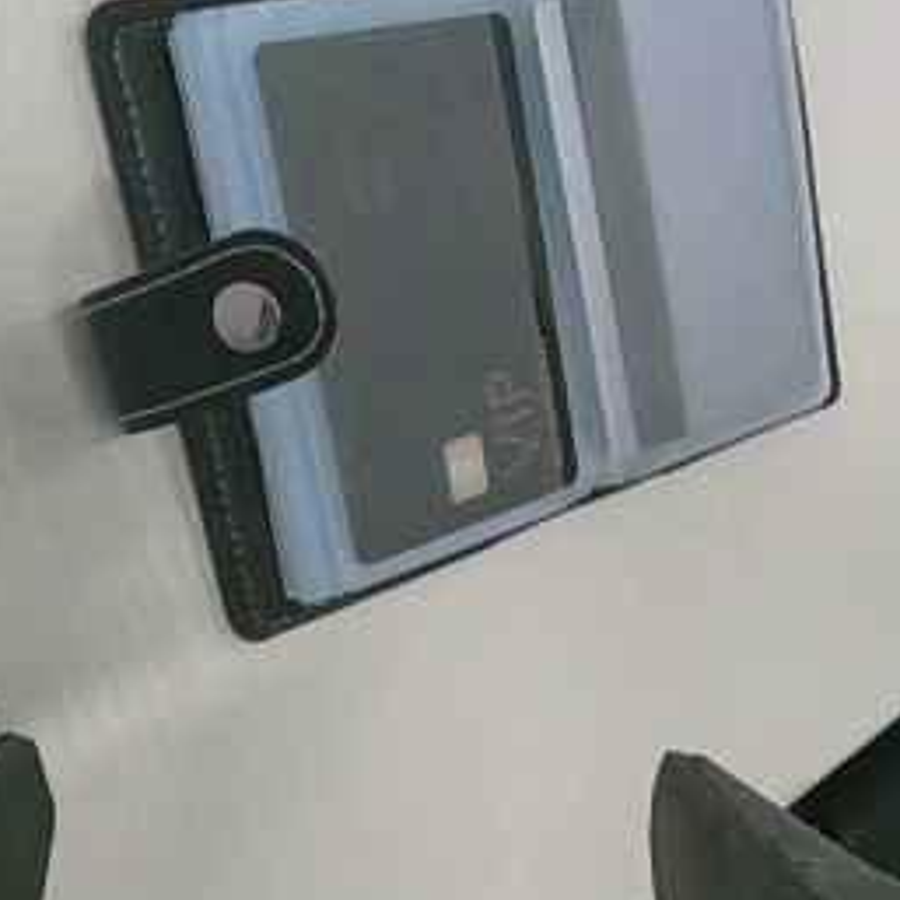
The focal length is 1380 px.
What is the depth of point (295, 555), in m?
0.229
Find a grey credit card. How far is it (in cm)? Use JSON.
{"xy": [397, 134], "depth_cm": 22.8}
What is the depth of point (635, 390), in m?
0.267
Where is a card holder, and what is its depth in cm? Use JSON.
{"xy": [530, 152], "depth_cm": 24.4}
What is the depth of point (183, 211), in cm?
21.3
